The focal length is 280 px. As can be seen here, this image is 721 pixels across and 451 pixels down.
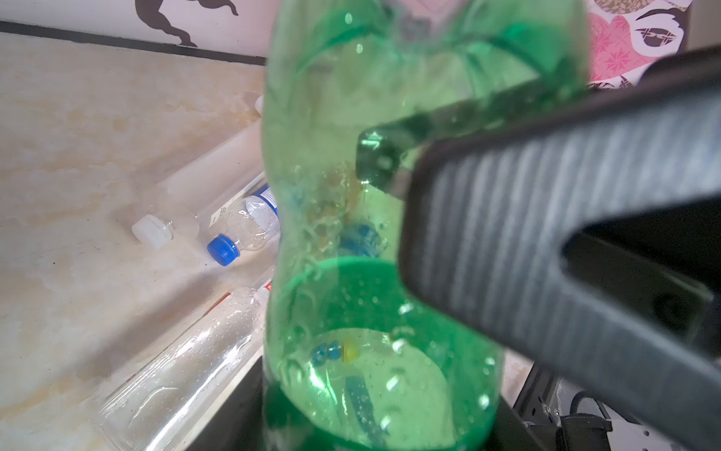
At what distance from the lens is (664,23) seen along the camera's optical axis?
0.453 metres

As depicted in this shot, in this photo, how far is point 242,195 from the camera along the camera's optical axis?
32.8 centimetres

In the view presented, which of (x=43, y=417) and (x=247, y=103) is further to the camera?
(x=247, y=103)

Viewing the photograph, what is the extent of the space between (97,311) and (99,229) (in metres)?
0.077

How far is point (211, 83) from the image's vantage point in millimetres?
418

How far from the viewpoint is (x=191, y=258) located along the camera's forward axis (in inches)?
12.33

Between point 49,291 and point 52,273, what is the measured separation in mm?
15

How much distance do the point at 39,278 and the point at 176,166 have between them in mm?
158

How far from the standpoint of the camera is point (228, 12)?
17.19 inches

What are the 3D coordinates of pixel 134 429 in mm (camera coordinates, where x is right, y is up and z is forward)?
(-191, -160, 242)

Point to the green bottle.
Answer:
(367, 277)

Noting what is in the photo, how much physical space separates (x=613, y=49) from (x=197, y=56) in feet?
2.436

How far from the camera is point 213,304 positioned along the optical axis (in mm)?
309

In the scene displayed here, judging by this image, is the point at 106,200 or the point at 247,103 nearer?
the point at 106,200

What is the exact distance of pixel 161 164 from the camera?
0.333 m

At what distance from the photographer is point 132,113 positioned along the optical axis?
33.7cm

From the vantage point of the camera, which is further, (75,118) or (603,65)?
(603,65)

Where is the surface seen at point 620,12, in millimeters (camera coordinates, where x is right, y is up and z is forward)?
(469, 360, 483)
